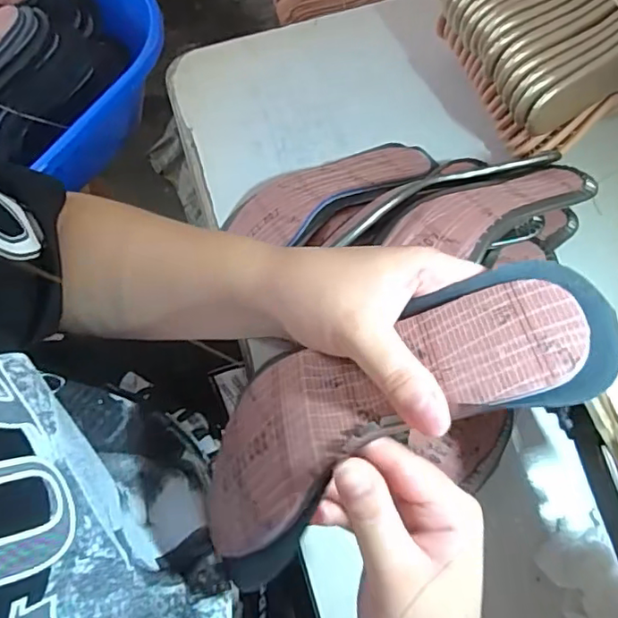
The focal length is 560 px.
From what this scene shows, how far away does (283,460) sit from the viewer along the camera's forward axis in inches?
11.17

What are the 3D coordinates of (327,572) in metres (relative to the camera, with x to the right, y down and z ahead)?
(0.017, 0.201, 0.455)

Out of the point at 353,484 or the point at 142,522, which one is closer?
the point at 353,484

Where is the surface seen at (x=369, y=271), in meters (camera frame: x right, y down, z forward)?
(0.031, -0.019, 0.270)

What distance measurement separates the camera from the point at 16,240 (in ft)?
1.14

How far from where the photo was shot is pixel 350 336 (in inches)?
10.15

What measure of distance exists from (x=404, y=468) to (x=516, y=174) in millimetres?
280

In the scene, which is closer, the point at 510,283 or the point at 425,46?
the point at 510,283

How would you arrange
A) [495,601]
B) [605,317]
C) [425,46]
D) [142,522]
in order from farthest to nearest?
[425,46], [495,601], [142,522], [605,317]

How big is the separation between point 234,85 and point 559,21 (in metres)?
0.35

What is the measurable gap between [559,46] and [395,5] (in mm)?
269

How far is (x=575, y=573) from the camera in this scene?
407 millimetres

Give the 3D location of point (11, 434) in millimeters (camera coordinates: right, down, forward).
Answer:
(-124, 51, 253)

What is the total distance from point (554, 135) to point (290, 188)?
24.2 centimetres

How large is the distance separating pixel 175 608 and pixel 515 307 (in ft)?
0.77

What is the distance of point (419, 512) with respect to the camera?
0.893ft

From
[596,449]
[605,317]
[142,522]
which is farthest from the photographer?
[142,522]

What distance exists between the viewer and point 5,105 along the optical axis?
0.65 metres

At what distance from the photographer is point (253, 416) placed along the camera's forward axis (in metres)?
0.31

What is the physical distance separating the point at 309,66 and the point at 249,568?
1.706 ft

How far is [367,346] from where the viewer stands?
255 millimetres

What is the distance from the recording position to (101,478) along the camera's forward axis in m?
0.31

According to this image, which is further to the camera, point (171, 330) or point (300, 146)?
point (300, 146)
